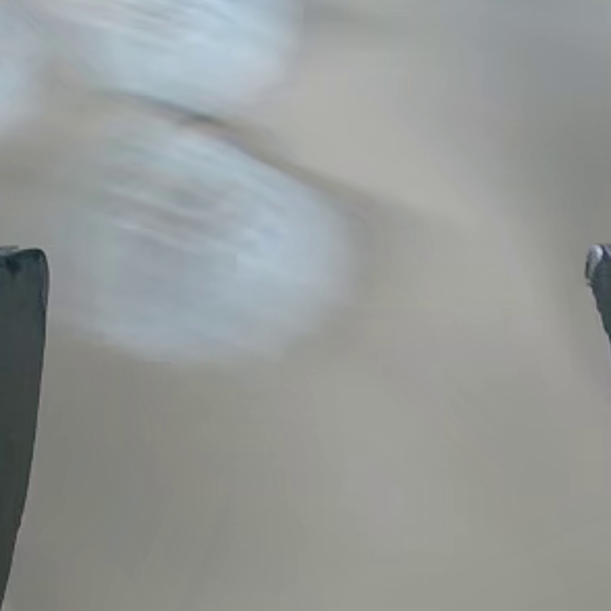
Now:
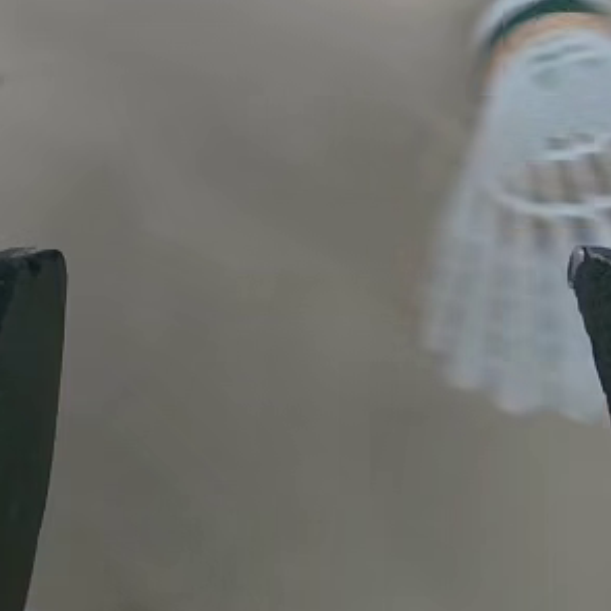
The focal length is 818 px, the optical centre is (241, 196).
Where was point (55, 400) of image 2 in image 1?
on the gripper
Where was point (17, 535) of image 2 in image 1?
on the gripper
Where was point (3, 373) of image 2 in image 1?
on the gripper
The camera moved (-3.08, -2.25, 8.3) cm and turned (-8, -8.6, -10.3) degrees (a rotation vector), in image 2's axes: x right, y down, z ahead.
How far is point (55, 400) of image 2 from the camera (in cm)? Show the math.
Same point in image 1: it moves with the camera, so can't triangulate
Depth by eye ≈ 9.3 cm
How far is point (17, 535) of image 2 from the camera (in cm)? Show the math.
Same point in image 1: it moves with the camera, so can't triangulate
Depth by eye ≈ 7.4 cm
